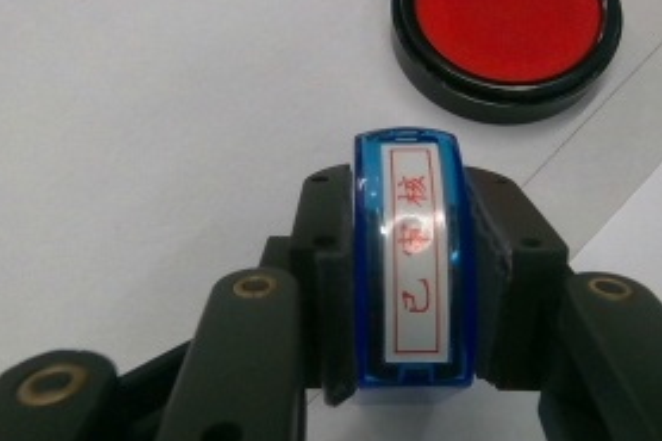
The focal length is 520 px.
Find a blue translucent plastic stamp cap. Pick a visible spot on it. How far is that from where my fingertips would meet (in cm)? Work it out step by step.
Where the fingertips would meet: at (391, 237), depth ≈ 10.8 cm
Blue translucent plastic stamp cap: at (413, 206), depth ≈ 10.1 cm
Forward = object depth - fingertip depth = 10.1 - 10.8 = -0.7 cm
Right of the fingertips ≈ 0.4 cm
Down from the fingertips ≈ -0.6 cm
Distance = √(forward² + right² + down²) = √((-0.7)² + 0.4² + (-0.6)²) = 1.0 cm
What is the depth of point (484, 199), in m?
0.10
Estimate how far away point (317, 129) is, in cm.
15.5
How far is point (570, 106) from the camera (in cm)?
15.5
